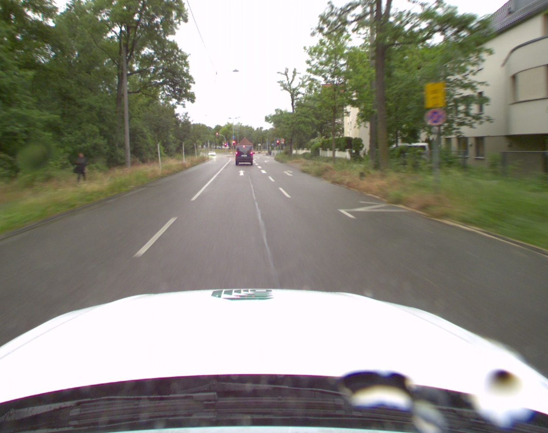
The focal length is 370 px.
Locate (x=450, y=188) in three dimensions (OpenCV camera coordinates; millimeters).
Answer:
(4153, -722, 9311)

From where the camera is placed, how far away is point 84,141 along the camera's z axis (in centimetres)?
2555

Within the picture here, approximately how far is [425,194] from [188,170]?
2406 cm

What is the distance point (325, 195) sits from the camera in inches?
517

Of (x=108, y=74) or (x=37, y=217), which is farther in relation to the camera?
(x=108, y=74)

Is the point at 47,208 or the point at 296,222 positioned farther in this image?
the point at 47,208

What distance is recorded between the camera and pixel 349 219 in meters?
8.64

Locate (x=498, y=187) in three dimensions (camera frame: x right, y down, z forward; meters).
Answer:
(4.78, -0.67, 8.50)

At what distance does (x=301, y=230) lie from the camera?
7471mm

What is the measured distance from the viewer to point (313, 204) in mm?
10910

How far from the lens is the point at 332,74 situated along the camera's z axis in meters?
20.9

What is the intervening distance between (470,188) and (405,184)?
246 cm

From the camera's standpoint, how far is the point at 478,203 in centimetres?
847

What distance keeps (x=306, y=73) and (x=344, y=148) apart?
45.5ft

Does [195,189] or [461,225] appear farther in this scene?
[195,189]

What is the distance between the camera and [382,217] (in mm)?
9091

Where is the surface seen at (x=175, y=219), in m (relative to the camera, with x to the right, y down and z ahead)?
(-2.28, 0.06, 8.47)

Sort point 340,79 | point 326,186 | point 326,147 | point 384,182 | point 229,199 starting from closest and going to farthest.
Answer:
point 229,199 → point 384,182 → point 326,186 → point 340,79 → point 326,147

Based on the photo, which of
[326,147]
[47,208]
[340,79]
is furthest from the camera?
[326,147]

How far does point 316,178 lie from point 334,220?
43.2 ft

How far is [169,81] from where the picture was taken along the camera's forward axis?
3442cm

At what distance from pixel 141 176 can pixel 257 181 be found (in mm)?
6080

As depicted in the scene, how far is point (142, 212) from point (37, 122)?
13.7m
